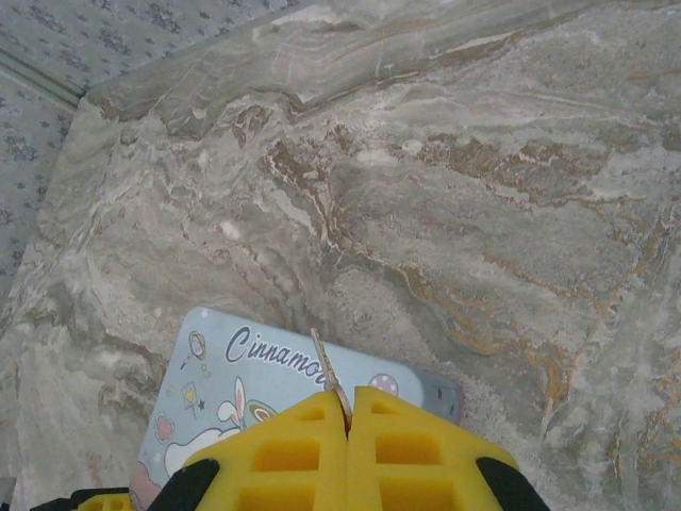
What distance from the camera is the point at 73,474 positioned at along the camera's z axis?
16.02 inches

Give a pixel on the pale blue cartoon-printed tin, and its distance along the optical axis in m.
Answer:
(214,383), 0.242 m

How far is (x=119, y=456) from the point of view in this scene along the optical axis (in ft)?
1.251

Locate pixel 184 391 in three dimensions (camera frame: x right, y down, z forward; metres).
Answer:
(-0.097, 0.083, 0.254)

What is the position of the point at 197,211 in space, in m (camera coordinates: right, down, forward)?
(-0.150, -0.047, 0.432)

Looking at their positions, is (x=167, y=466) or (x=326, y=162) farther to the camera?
(x=326, y=162)

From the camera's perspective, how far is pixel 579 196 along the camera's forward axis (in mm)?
246

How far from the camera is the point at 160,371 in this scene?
388 mm

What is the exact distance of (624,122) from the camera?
0.245 meters

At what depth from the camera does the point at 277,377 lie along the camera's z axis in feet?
0.717

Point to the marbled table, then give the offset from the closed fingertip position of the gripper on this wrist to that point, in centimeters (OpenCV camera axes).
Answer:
(478, 160), offset (9.3, -10.2, 19.3)

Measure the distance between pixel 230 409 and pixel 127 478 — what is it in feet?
0.723

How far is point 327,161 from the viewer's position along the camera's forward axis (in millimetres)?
358

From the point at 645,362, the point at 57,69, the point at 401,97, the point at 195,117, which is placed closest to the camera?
the point at 645,362

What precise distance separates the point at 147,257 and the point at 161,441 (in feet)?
0.821

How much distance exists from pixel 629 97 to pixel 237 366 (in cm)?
28.2

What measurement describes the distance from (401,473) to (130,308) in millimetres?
448

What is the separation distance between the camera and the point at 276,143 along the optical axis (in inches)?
15.76

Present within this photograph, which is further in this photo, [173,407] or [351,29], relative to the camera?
[351,29]
